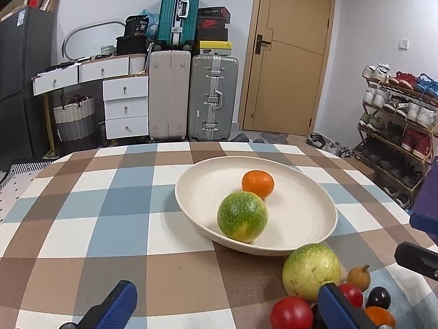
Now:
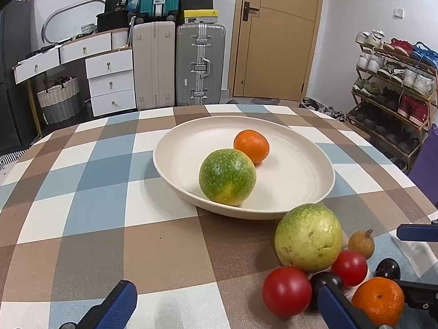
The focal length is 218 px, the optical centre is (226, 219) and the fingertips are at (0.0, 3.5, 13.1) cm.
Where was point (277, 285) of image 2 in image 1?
[284, 311]
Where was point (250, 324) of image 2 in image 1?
out of view
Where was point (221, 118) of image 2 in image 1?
[236, 158]
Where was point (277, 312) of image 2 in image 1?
out of view
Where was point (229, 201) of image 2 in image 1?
[243, 238]
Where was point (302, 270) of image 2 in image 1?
[305, 300]
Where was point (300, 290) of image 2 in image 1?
[303, 316]
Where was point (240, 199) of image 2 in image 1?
[253, 237]
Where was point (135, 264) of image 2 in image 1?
[157, 289]
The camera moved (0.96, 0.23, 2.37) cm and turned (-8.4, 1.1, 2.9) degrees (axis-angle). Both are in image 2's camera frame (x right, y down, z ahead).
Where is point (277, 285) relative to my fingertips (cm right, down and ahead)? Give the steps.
Same point in image 1: (284, 311)
Lens distortion: too large to triangulate
Estimated depth ≈ 12.0 cm
Right of the camera ≈ 3.0 cm
Down from the camera ≈ 3.8 cm
Offset = (right, down, depth) - fingertips = (3.0, 3.8, 12.0) - (0.0, 3.5, 13.1) = (3.0, 0.3, -1.1) cm
Between the fingers? maybe
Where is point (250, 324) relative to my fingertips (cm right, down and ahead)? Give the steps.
Same point in image 1: out of view, so can't triangulate
Estimated depth ≈ 12.7 cm
Right of the camera ≈ 1.5 cm
Down from the camera ≈ 6.7 cm
Offset = (right, down, depth) - fingertips = (1.5, 6.7, 12.7) - (0.0, 3.5, 13.1) = (1.5, 3.2, -0.4) cm
Between the fingers? no
